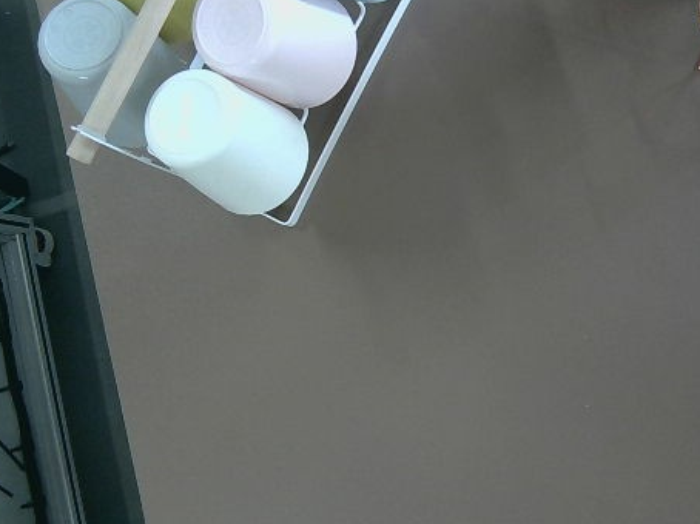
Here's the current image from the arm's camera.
Q: how far apart point (195, 198) and point (247, 410)
Give it in centimetres.
A: About 17.0 centimetres
Q: Compute the depth of point (520, 68) in camera coordinates. Give it in centimetres.
A: About 51.4 centimetres
Q: Going by depth from the camera, is point (540, 253) the nearer one relative to point (45, 13)? Yes or no?
A: Yes
Q: Compute the depth of point (247, 410) in camera coordinates. Give it in centimetres.
A: About 55.2 centimetres
Q: From this vantage point, how far off is point (195, 198)? Give it in centimetres.
A: About 57.2 centimetres
Q: What's the spatial distance between point (535, 88) and point (520, 68)? Give it in centimetres.
A: About 1.9 centimetres
Q: what's the real distance point (583, 34) to point (540, 253)
Give it in centimetres.
A: About 16.2 centimetres
